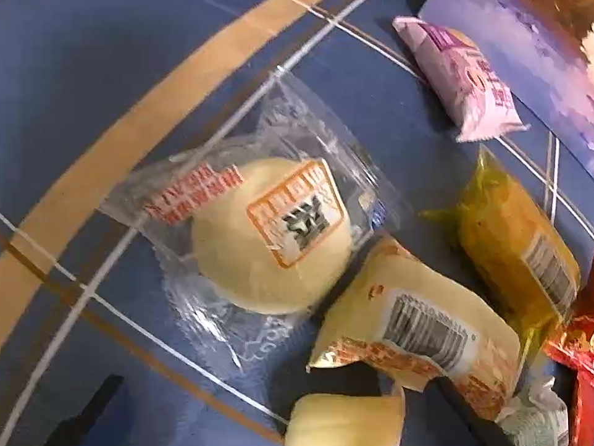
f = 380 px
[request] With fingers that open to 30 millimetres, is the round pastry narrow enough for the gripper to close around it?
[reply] nope
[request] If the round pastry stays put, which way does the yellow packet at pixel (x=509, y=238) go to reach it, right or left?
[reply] left
